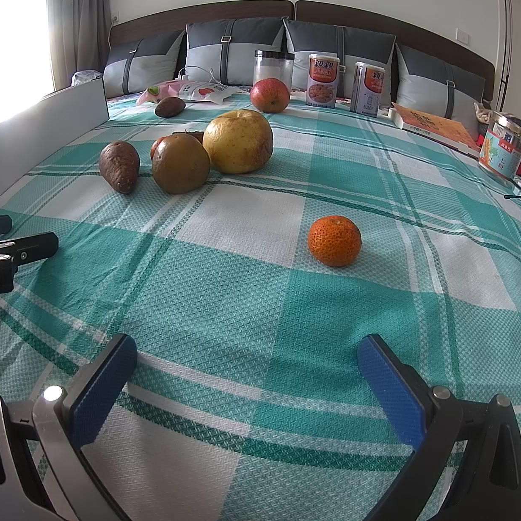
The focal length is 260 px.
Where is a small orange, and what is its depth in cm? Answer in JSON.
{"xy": [334, 239], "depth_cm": 13.3}
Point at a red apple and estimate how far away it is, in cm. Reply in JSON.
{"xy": [268, 95], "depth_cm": 36.4}
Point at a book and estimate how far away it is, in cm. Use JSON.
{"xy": [447, 132], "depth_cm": 38.3}
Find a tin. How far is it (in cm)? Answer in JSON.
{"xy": [323, 67], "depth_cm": 39.3}
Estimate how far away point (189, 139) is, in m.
0.18
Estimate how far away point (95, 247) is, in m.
0.15
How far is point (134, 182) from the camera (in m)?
0.20
